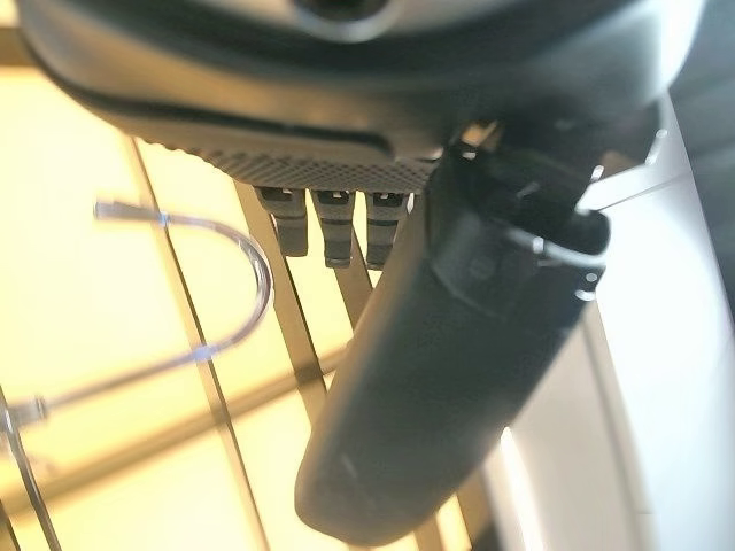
Can you tell me which is farther away, point 538,111 or point 455,417?
Answer:
It would be point 455,417.
Camera distance of point 196,167?
Answer:
About 55.5 cm.
What's the distance from my viewpoint to point 409,332?
Answer:
It's 6.4 cm away.
distance from camera to point 397,172?
Answer:
It's about 6.8 cm away.
What's the z-distance of point 387,424 from the camera?
Answer:
7.2 cm or so.
Compute the depth of point 526,46 in camera coordinates.
Answer:
4.1 cm from the camera.
Using depth, how far is point 455,417 from point 538,111?
Answer:
Somewhere around 5.4 cm.
